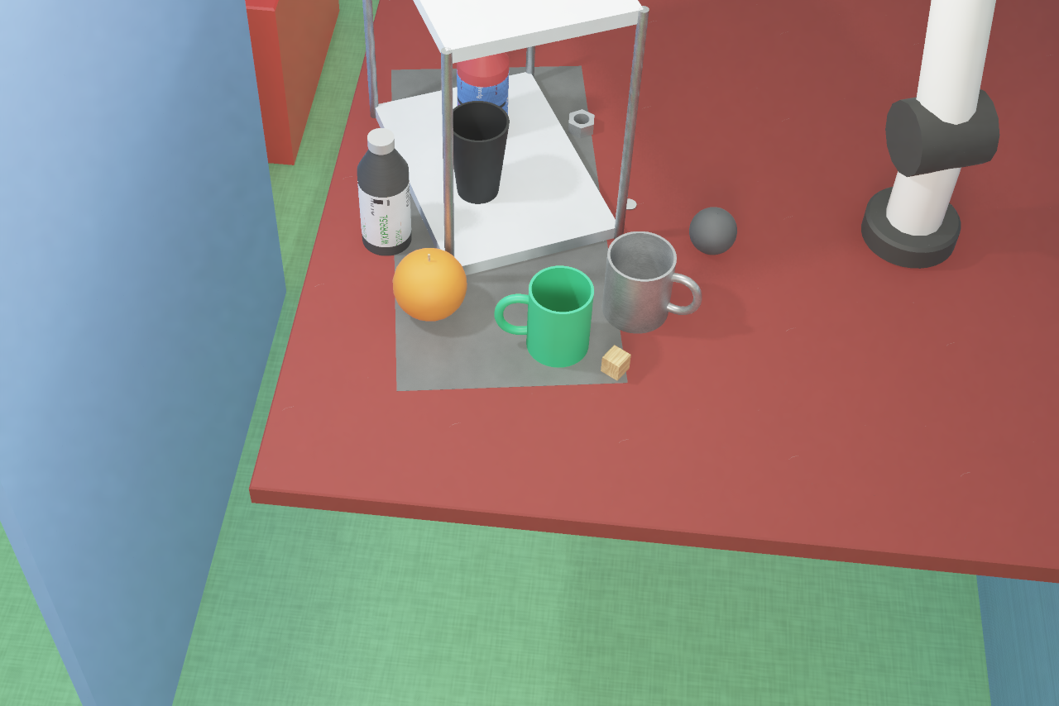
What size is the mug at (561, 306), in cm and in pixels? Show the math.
Actual span ~ 10.2 cm
Endpoints: (526, 345), (588, 278)
Apparent span = sqrt((588 - 526)**2 + (345 - 278)**2) = 91 px
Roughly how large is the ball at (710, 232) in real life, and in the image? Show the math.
Actual span ~ 5.5 cm
Endpoints: (696, 247), (729, 214)
Apparent span = sqrt((729 - 696)**2 + (247 - 214)**2) = 47 px
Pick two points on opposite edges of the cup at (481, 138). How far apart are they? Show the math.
Actual span ~ 12.2 cm
Endpoints: (481, 101), (481, 203)
Apparent span = 203 - 101 = 102 px
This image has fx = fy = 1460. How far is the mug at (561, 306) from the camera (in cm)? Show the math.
Depth = focal length * actual span / apparent span = 1460 * 10.2 / 91 = 163.6 cm
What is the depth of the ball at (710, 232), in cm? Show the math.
Depth = focal length * actual span / apparent span = 1460 * 5.5 / 47 = 170.9 cm
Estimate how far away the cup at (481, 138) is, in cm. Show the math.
Depth = focal length * actual span / apparent span = 1460 * 12.2 / 102 = 174.6 cm
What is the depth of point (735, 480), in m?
1.54
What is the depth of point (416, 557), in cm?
250.0
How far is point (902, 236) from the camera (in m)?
1.73
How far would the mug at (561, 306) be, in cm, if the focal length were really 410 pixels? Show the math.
Depth = focal length * actual span / apparent span = 410 * 10.2 / 91 = 46.0 cm
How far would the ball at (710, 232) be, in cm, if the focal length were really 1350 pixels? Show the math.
Depth = focal length * actual span / apparent span = 1350 * 5.5 / 47 = 158.0 cm
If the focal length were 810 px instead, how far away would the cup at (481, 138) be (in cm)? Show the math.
Depth = focal length * actual span / apparent span = 810 * 12.2 / 102 = 96.9 cm
